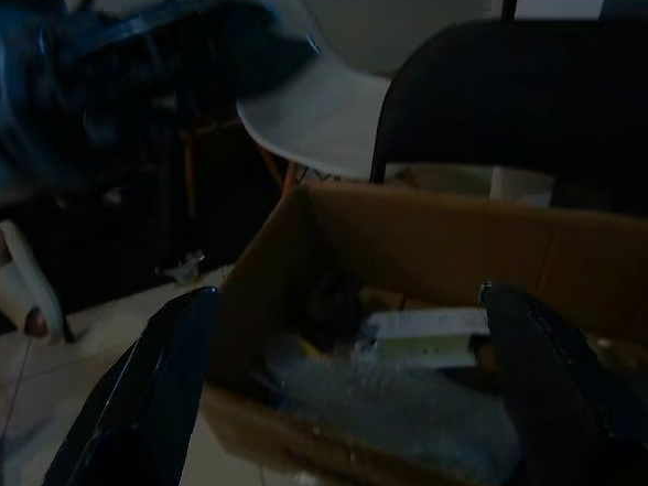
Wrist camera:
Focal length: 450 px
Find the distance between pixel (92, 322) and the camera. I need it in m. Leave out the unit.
1.230
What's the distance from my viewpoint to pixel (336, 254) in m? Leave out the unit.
0.638
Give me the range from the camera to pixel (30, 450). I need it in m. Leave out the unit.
0.985
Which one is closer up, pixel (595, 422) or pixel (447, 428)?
pixel (595, 422)
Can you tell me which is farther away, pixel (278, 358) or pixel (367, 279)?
pixel (367, 279)
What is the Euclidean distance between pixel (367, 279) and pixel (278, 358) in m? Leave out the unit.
0.177
